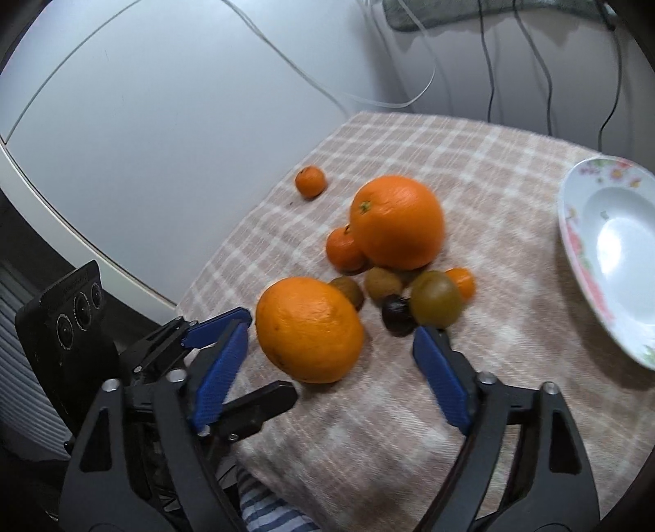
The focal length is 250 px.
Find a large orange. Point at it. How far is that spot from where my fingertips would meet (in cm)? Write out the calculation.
Where the fingertips would meet: at (331, 328), depth ≈ 12.9 cm
Large orange: at (396, 217), depth ≈ 14.2 cm
Forward = object depth − fingertip depth = 14.2 − 12.9 = 1.3 cm
Right of the fingertips ≈ 3.8 cm
Down from the fingertips ≈ -6.1 cm
Distance = √(forward² + right² + down²) = √(1.3² + 3.8² + (-6.1)²) = 7.3 cm
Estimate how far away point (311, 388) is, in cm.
16.3
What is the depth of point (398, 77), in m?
0.438
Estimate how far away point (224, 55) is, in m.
0.240
